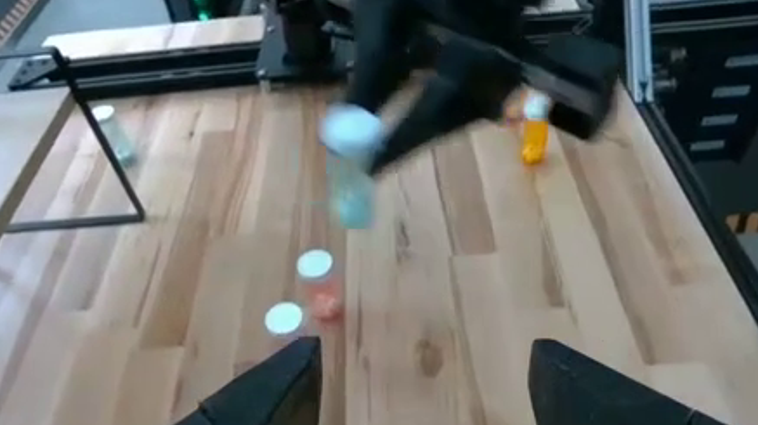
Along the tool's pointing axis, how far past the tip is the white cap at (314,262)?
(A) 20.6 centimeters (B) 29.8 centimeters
B

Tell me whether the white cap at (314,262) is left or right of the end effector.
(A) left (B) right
A

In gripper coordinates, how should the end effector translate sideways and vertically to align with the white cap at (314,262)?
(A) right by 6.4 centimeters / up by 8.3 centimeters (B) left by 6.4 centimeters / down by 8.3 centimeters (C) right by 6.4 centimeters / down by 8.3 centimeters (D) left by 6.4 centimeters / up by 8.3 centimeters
B

